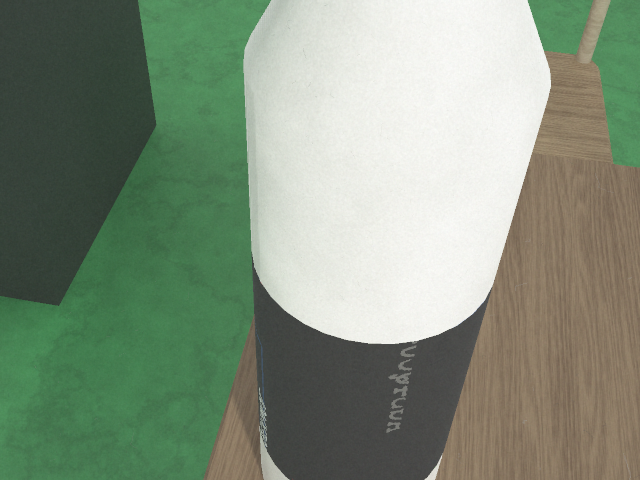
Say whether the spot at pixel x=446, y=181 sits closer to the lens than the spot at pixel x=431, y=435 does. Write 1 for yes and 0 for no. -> 1
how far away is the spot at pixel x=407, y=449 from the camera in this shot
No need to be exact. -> ~304 millimeters
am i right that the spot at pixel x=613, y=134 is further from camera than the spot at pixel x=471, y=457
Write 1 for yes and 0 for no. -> 1
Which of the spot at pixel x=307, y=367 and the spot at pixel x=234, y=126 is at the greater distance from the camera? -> the spot at pixel x=234, y=126
